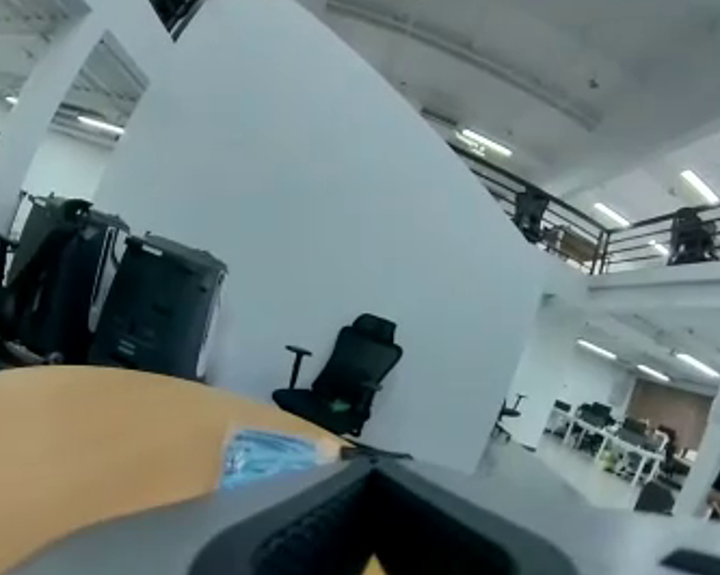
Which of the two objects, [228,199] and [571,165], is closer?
[228,199]

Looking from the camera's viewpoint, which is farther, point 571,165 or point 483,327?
point 571,165

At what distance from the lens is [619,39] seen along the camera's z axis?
3.241 metres

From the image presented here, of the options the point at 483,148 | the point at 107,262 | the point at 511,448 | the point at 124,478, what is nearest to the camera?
the point at 124,478

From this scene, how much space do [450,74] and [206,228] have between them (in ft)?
17.983

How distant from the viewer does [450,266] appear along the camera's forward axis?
97.41 inches

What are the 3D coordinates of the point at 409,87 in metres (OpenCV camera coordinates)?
(0.987, -4.161, 6.137)

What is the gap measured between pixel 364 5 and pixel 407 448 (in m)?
6.533

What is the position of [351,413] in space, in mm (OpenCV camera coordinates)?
(-61, 814, 2008)

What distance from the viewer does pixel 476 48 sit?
15.388 feet

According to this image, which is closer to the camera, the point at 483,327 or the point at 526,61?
the point at 483,327

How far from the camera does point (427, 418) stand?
2403mm

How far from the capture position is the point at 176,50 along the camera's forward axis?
91.54 inches

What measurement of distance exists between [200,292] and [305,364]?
0.939 meters

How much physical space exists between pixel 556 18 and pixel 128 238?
5792 mm

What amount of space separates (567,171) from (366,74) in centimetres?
504.0

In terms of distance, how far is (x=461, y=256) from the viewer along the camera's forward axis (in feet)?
8.156

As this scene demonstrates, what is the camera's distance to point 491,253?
251.2 cm

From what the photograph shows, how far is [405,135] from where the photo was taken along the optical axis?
247.8 centimetres

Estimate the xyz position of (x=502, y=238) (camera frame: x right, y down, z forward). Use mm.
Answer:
(1170, -409, 2527)

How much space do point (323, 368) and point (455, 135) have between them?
6355mm

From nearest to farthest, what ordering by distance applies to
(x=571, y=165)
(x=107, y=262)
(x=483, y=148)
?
(x=107, y=262)
(x=571, y=165)
(x=483, y=148)

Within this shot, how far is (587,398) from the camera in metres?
6.353
